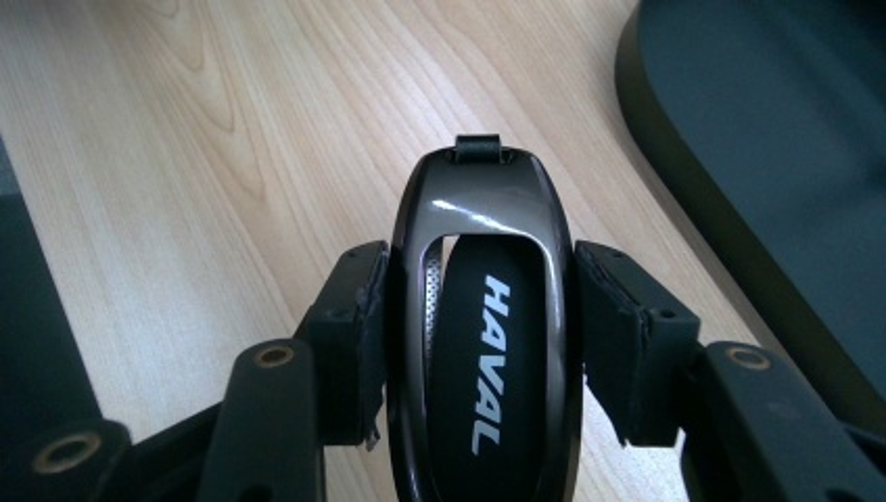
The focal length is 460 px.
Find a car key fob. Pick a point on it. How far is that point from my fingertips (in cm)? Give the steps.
Where the fingertips would meet: pixel (478, 277), depth ≈ 11.2 cm
Car key fob: pixel (481, 323), depth ≈ 8.6 cm
Forward = object depth − fingertip depth = 8.6 − 11.2 = -2.6 cm
Right of the fingertips ≈ -0.1 cm
Down from the fingertips ≈ 0.7 cm
Straight-line distance = √(forward² + right² + down²) = √((-2.6)² + (-0.1)² + 0.7²) = 2.7 cm
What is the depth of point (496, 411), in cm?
8.3
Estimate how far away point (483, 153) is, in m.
0.100
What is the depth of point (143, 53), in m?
0.230
